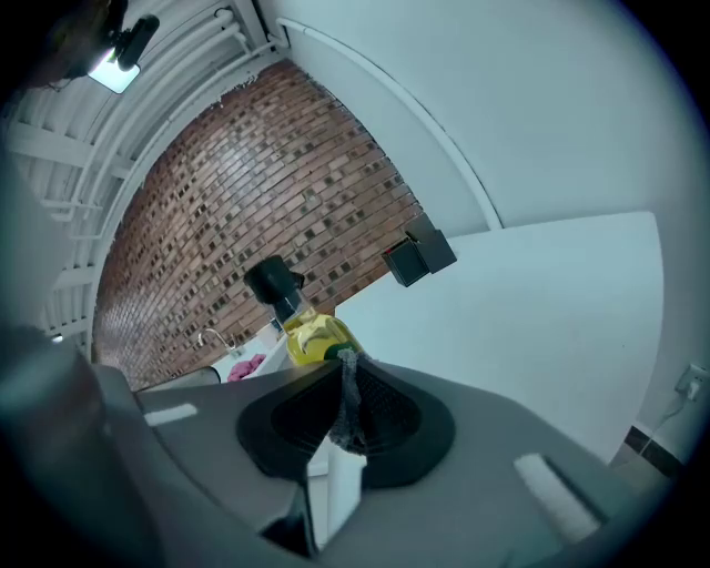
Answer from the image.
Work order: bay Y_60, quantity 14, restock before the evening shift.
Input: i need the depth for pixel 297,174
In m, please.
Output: ~0.756 meters.
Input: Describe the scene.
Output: A fisheye view shows a room with a brick wall, plain pale walls and a white ceiling with beams and pipes. A bottle with yellow contents and a dark top stands near the gripper, with a small dark object on a white surface behind it. Something pink lies further back, near a curved faucet.
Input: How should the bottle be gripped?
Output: Hold it firmly around the body and keep it upright so any liquid inside doesn't spill.
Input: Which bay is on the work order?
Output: Bay Y_60
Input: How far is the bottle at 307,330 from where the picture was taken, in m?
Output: ~0.115 meters.
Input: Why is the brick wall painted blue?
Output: It isn't blue; the bricks are reddish-brown with some darker ones.
